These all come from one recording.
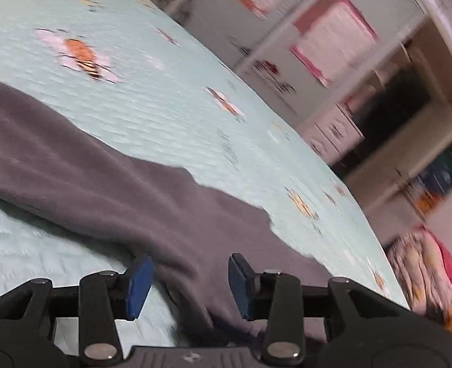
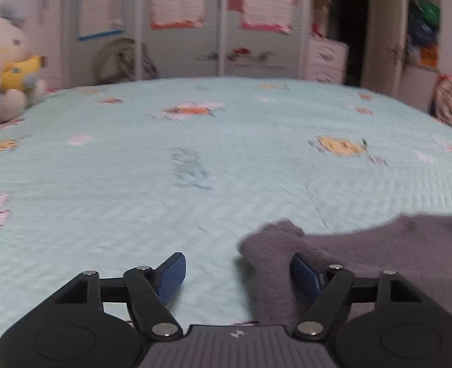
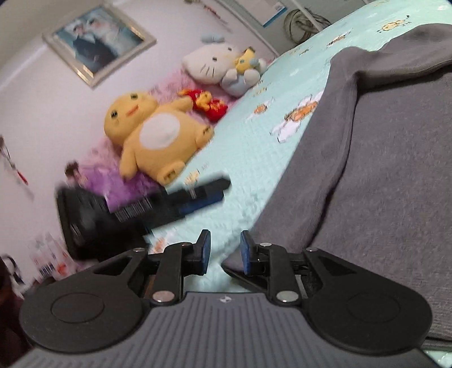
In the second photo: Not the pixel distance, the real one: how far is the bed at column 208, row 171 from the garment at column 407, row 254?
24 cm
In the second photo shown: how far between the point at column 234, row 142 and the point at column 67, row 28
219 cm
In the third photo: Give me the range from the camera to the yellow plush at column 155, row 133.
103 cm
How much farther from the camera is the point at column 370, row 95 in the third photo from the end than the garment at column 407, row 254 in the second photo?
264 cm
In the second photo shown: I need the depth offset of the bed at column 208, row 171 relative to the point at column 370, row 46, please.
-209 cm
